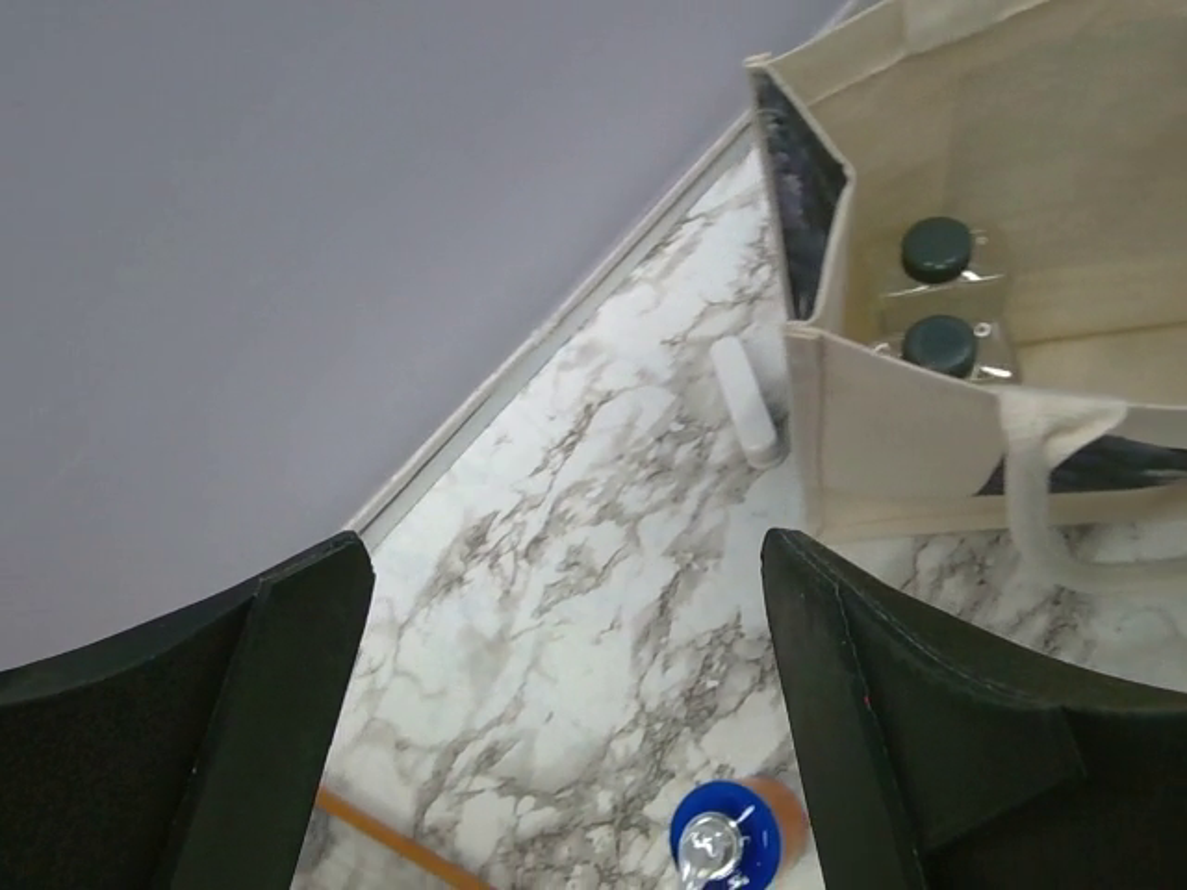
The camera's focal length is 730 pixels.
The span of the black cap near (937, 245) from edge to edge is 3.4 cm.
